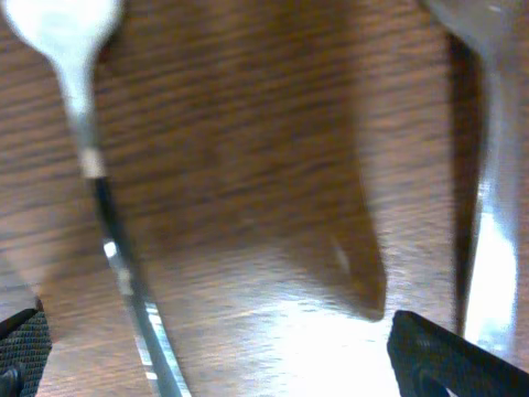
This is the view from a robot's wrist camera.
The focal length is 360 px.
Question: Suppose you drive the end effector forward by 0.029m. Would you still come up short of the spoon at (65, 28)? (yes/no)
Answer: no

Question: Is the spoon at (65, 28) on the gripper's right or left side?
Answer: left

